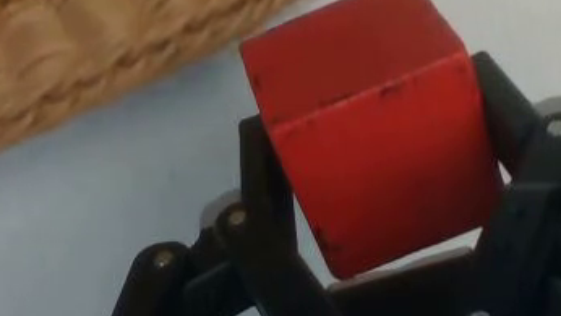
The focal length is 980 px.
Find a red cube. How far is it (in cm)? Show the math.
Pixel: (365, 195)
Endpoints: (284, 166), (476, 85)
Apparent size = sqrt((476 - 284)^2 + (166 - 85)^2) = 208 px
True size: about 4.2 cm
Depth = focal length * true size / apparent size = 980 * 4.2 / 208 = 19.8 cm
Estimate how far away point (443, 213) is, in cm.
21.5
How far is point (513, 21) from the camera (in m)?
0.401
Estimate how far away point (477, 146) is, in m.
0.205
